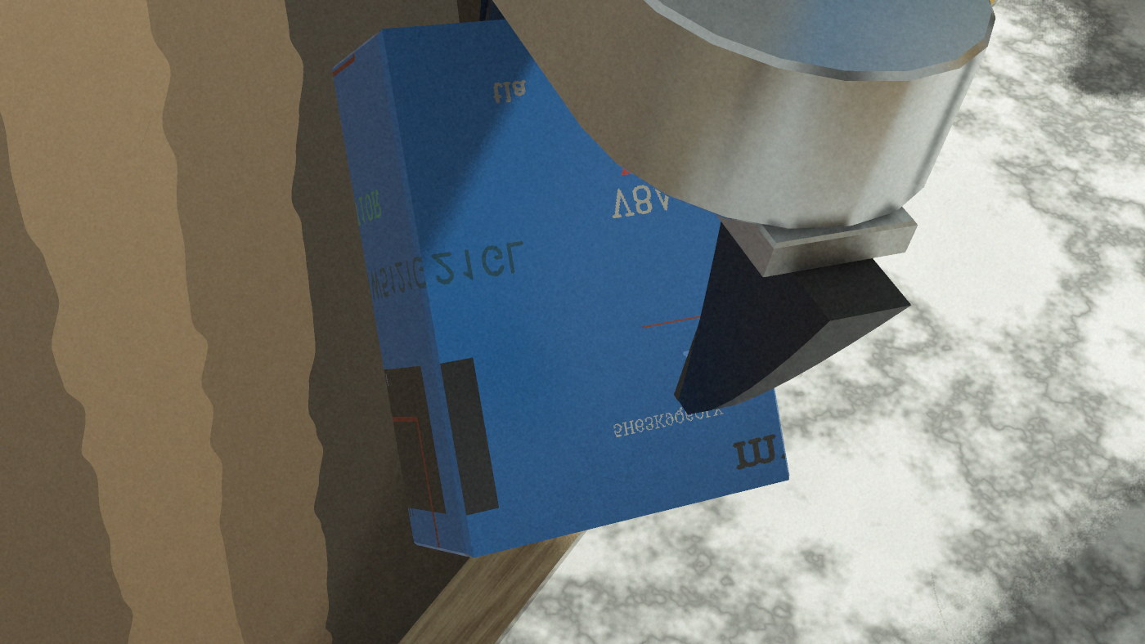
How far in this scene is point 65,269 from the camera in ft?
2.591

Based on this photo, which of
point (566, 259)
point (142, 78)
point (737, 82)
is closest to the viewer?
point (737, 82)

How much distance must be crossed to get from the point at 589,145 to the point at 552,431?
2.04 inches

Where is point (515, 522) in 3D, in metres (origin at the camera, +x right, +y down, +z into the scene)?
(-0.010, 0.035, 0.254)

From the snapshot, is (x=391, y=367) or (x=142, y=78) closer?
(x=391, y=367)

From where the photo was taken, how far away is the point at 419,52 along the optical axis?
252mm

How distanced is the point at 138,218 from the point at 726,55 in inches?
27.54

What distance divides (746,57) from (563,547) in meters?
1.499

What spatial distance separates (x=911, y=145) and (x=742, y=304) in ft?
0.118

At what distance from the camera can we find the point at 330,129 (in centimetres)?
96.2

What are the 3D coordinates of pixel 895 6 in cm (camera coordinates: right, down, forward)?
(4.2, -4.1, 19.1)

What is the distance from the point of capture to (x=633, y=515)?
264 millimetres

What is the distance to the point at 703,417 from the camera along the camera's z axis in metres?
0.271

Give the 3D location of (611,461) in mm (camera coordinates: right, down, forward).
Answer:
(7, 25, 263)

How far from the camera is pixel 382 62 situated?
0.250m

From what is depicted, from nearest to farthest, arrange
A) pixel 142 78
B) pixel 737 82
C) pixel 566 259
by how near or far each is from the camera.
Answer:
pixel 737 82 < pixel 566 259 < pixel 142 78

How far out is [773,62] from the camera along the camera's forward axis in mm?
176

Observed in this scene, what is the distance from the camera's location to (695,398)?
235mm

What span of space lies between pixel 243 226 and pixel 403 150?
0.698 metres

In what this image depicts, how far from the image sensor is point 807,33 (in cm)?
18.2

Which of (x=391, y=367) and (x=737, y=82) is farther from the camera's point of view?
(x=391, y=367)

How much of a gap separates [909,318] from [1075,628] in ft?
0.501

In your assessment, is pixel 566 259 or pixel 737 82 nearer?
pixel 737 82
